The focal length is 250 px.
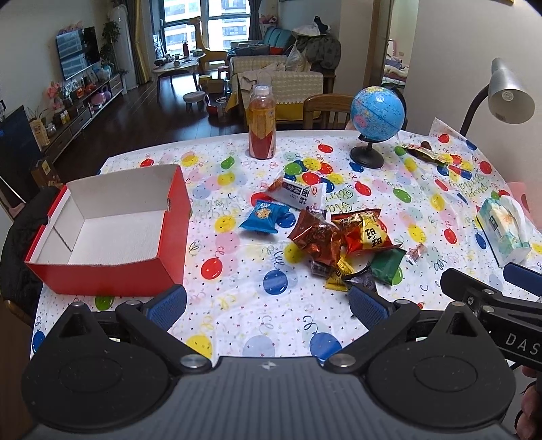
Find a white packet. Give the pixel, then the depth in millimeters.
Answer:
(298, 193), 478 millimeters

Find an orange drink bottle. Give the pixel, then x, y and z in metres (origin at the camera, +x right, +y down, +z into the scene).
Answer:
(261, 126), at (-0.015, -0.231, 0.559)

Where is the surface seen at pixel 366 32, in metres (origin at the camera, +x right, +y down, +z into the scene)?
(0.844, -1.670, 1.595)

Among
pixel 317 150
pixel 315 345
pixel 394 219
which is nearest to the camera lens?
pixel 315 345

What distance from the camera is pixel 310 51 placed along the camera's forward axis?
169.8 cm

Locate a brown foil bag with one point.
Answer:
(315, 239)

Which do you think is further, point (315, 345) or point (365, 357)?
point (315, 345)

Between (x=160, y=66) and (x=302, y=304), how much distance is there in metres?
3.83

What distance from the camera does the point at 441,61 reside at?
73.5 centimetres

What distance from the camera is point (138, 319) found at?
0.260ft

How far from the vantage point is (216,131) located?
2.27m

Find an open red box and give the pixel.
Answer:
[111, 223]

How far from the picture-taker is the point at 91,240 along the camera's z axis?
0.45 metres

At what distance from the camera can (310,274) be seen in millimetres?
403

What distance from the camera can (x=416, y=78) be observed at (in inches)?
37.20

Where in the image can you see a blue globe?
[376,121]

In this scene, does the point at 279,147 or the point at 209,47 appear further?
the point at 209,47

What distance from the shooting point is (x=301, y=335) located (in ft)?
1.09

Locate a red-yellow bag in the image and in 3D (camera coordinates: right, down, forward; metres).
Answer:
(367, 234), at (0.161, 0.013, 0.389)

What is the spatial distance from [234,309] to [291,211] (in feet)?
0.76

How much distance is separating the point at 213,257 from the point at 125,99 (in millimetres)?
4205

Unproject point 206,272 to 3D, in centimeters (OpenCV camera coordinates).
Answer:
(-10.1, 7.7, 40.4)

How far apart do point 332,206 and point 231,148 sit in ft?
1.07
